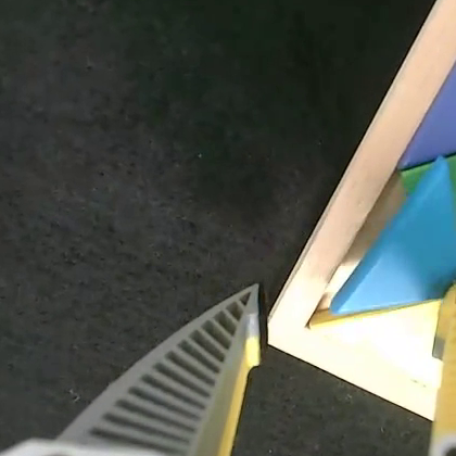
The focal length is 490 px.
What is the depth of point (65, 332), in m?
0.148
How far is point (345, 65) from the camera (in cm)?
11.6
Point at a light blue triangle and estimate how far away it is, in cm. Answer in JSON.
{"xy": [405, 248], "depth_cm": 12.1}
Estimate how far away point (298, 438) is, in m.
0.153
